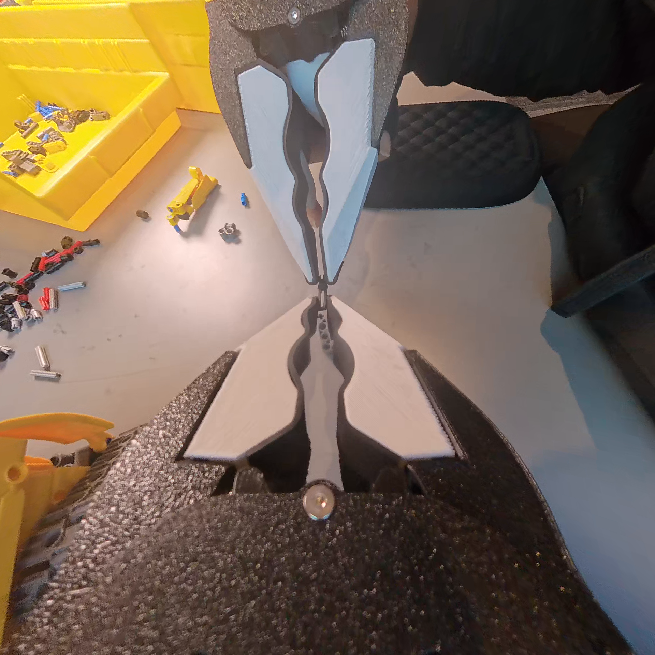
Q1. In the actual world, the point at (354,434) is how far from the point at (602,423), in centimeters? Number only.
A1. 17.3

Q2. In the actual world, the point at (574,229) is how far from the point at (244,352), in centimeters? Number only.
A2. 23.8

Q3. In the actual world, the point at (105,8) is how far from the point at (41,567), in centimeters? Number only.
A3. 44.9

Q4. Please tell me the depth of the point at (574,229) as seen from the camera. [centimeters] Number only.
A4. 19.3

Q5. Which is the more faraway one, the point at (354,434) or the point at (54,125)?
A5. point at (54,125)

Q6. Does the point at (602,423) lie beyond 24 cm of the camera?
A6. no

